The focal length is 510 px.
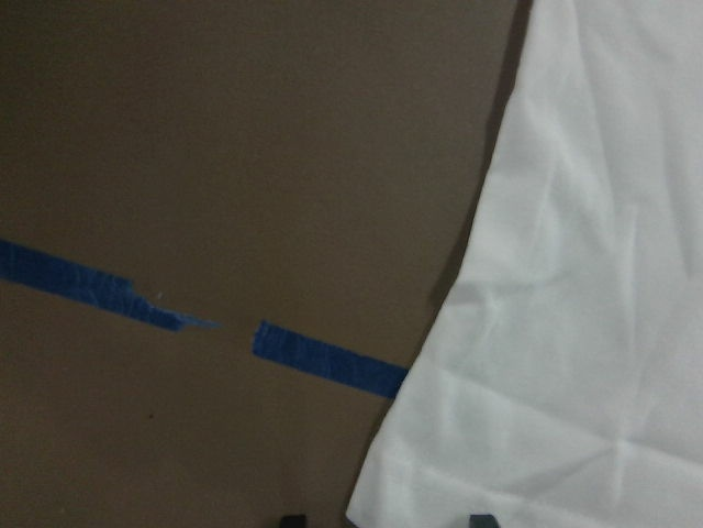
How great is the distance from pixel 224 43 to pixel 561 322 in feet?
0.43

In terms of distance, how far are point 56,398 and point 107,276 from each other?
3.7cm

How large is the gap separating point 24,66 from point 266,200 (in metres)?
0.07

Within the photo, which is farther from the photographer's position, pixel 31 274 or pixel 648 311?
pixel 648 311

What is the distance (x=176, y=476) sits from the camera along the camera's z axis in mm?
148

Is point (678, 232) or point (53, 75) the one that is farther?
point (678, 232)

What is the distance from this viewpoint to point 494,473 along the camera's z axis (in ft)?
0.52

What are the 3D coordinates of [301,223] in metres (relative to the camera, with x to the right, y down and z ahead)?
(-0.015, -0.013, 0.149)

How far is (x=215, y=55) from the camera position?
145 millimetres

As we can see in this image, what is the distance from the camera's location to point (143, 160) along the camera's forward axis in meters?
0.14

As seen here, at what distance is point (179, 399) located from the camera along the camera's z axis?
147 millimetres

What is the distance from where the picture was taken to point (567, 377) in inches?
6.28

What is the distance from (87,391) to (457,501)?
0.11m

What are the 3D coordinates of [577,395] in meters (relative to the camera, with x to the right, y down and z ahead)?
(0.071, 0.040, 0.160)

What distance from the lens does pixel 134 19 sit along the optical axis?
0.466 ft

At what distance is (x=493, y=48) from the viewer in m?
0.15

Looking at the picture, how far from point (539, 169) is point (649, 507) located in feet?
0.38

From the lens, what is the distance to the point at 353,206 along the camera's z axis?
151mm

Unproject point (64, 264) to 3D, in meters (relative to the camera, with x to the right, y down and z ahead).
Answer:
(-0.080, -0.001, 0.143)

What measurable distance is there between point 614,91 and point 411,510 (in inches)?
5.63
